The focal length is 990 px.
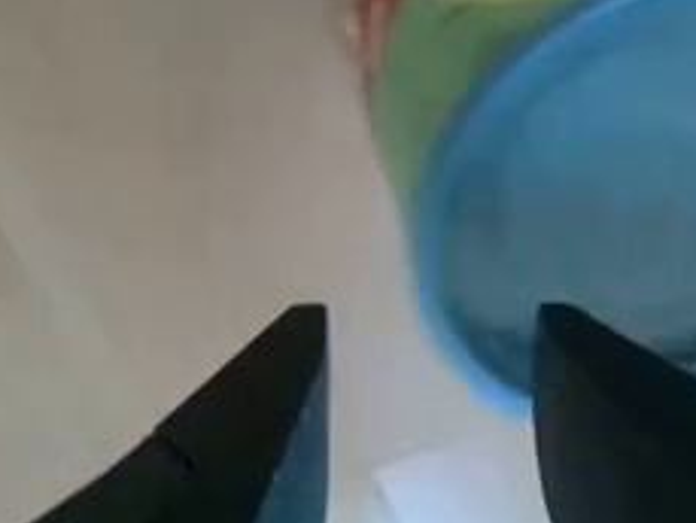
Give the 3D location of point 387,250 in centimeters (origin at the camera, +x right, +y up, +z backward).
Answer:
(0.8, 0.3, -21.0)

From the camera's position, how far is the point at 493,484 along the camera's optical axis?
0.25 metres

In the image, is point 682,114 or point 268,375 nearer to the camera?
point 268,375

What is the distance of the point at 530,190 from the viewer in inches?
4.84

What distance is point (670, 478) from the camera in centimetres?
7.4

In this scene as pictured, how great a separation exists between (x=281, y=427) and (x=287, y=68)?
0.12m

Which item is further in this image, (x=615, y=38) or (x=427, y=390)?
(x=427, y=390)

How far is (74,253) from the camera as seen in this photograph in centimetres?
20.2

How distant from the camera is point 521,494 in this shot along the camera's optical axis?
25.1 centimetres

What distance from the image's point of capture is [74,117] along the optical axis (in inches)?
7.37

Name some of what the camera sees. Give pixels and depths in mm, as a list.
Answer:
- can [658, 174]: 126 mm

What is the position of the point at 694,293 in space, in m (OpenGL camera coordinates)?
(0.047, -0.004, -0.136)

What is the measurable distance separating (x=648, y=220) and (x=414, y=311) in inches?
3.75

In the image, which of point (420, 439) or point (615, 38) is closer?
point (615, 38)

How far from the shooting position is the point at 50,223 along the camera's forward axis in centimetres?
19.8

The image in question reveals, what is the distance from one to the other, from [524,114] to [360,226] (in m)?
0.09

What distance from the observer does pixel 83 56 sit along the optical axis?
18.1 cm
